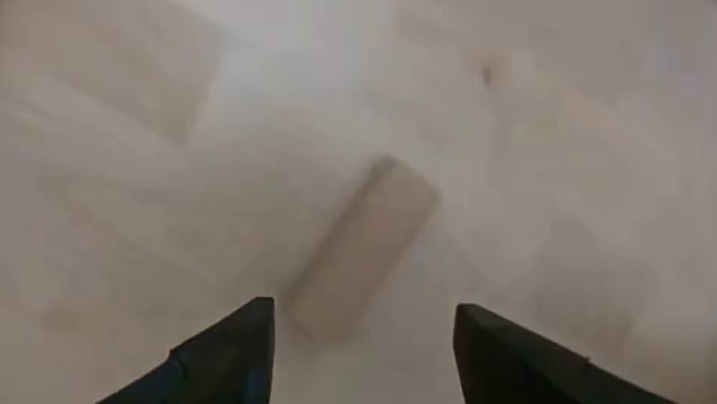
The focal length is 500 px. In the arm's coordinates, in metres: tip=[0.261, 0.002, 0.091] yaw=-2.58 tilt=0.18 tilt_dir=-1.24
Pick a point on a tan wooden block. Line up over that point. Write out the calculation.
Tan wooden block: pixel (390, 210)
Spot straight below the gripper: (330, 228)
Error right in the image ≈ 0.026 m
Error up in the image ≈ 0.007 m
Image right, in the arm's axes = (cos(yaw), sin(yaw)) = (cos(-2.58), sin(-2.58)) = (-0.846, -0.533)
Image up, in the arm's axes = (-sin(yaw), cos(yaw)) = (0.533, -0.846)
Move = error right × image right + error up × image up = 0.026 × (-0.846, -0.533) + 0.007 × (0.533, -0.846) = (-0.018, -0.020) m
Target = tip + move = (0.261, 0.002) + (-0.018, -0.020) = (0.243, -0.018) m
Length of the move = √((-0.018)² + (-0.020)²) = 0.027 m
Lined up before moving (within 0.02 m)? 0.027 ≥ 0.02, so no
